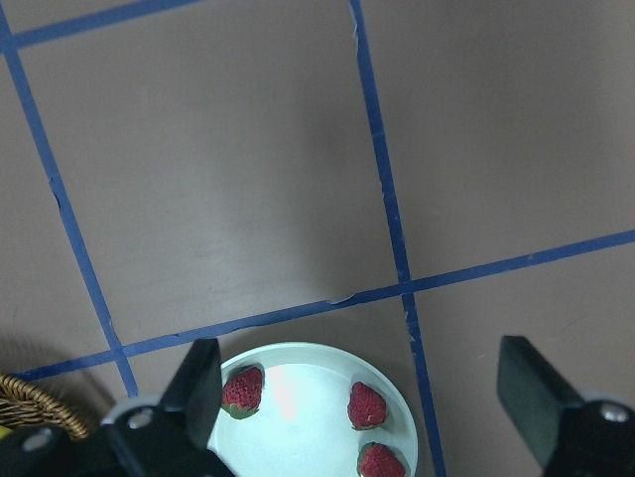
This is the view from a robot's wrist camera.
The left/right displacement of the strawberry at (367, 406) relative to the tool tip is 1.7 cm right.
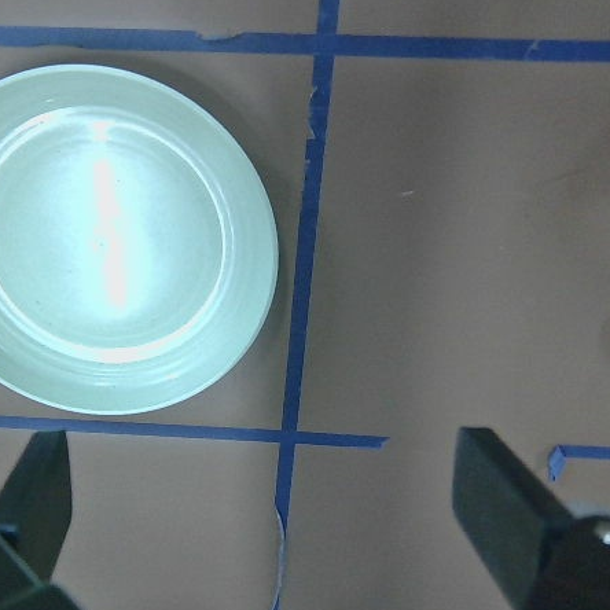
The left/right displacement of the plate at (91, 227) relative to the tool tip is 8.4 cm left.
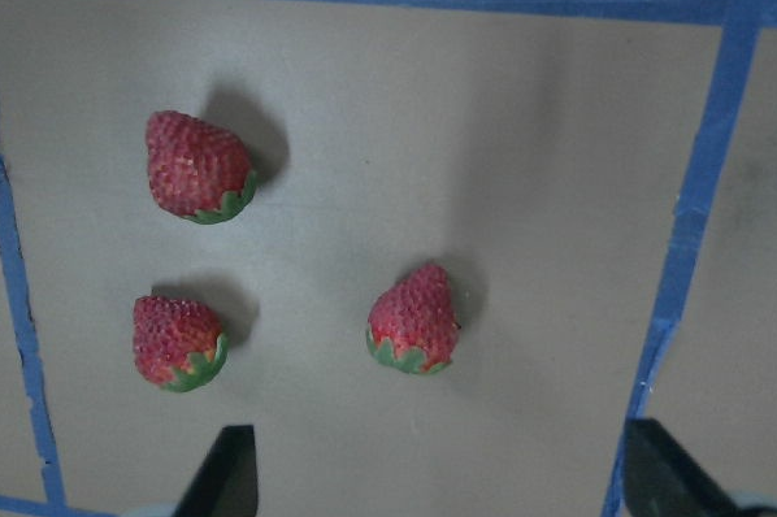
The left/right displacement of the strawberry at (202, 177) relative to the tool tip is 6.8 cm left.
